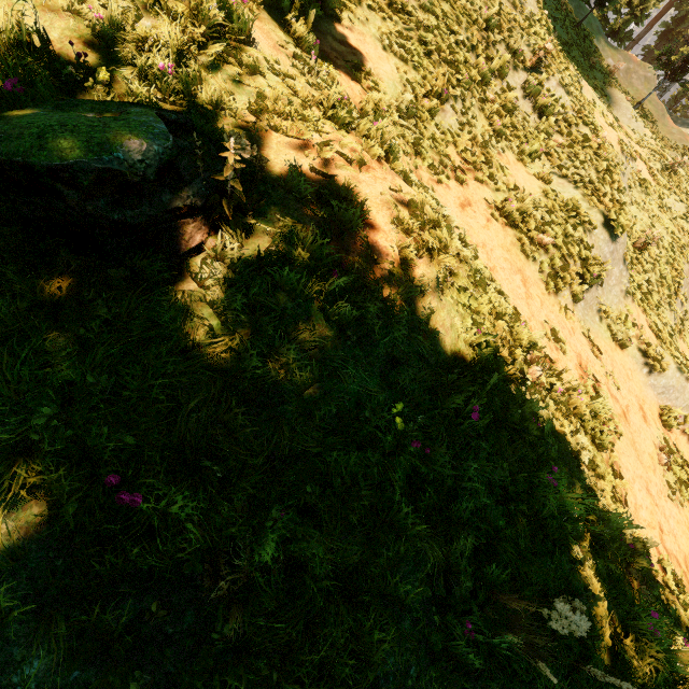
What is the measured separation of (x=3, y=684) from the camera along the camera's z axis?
159 centimetres

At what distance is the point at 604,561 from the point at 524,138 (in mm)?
10849

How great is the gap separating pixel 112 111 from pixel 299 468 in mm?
2831

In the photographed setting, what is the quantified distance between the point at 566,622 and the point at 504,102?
1207cm

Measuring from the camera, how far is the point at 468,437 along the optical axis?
281 cm

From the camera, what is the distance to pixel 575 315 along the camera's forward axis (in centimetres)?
836

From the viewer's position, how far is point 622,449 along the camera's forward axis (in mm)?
6773

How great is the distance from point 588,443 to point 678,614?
2.37 m

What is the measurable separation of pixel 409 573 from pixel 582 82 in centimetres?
1952

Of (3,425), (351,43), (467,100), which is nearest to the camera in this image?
(3,425)

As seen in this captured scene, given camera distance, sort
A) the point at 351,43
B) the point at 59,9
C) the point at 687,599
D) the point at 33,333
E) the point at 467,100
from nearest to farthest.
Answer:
the point at 33,333
the point at 59,9
the point at 687,599
the point at 351,43
the point at 467,100

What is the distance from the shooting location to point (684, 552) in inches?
254

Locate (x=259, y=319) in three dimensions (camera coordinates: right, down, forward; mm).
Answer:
(-581, -174, 2367)

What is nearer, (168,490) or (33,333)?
(168,490)

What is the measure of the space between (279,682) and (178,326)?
205cm

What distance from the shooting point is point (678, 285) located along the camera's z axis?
43.4 feet

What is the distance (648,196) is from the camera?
47.9ft

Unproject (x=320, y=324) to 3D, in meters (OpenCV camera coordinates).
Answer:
(-0.18, -0.15, 2.57)

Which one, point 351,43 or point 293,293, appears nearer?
point 293,293

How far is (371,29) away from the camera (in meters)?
7.70

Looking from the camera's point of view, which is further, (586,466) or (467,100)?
(467,100)

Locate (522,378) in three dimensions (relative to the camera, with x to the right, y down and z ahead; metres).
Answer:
(2.19, 0.42, 4.24)

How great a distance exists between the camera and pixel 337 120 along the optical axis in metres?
3.93
